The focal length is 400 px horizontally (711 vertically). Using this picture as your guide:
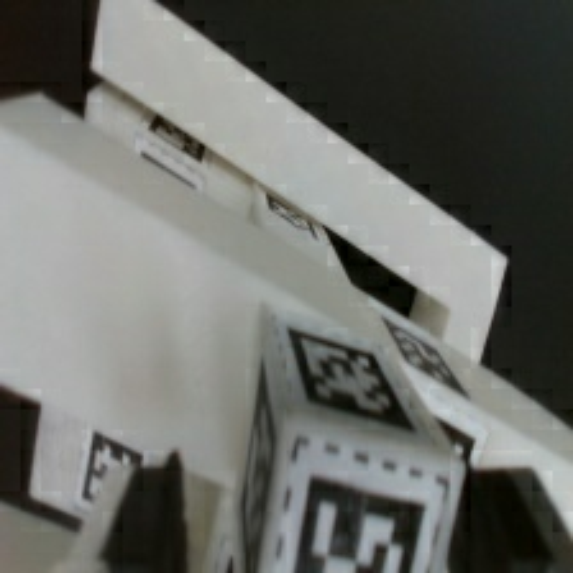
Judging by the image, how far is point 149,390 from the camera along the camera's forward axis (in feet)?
0.290

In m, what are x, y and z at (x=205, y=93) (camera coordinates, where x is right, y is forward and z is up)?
(-0.031, 0.148, 0.039)

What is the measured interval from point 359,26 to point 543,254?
4.59 inches

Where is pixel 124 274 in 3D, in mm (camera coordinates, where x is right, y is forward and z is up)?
(-34, 84, 1)

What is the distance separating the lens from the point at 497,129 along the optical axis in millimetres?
193

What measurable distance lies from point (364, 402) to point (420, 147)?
138 mm

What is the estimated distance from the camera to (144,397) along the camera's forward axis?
8.8cm

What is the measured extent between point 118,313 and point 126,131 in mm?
72

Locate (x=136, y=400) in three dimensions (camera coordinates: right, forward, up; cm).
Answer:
(-3.4, 8.8, -1.5)

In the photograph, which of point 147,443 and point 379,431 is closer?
point 379,431

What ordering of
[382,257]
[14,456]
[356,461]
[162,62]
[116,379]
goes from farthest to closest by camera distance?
[14,456]
[382,257]
[162,62]
[116,379]
[356,461]

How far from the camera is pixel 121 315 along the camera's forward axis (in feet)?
0.278

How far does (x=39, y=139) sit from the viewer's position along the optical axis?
0.080 metres

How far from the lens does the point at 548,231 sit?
20.5 centimetres

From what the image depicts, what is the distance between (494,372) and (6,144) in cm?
21.6

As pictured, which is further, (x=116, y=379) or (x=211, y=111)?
(x=211, y=111)

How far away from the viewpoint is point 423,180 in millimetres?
193

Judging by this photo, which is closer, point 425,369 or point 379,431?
point 379,431

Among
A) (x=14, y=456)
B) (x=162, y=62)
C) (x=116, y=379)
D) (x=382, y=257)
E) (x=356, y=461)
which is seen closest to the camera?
(x=356, y=461)

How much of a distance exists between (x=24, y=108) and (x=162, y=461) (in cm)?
5.2

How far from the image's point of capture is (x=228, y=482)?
9.4 cm

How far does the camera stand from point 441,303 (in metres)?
0.172

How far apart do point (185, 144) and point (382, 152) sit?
90mm
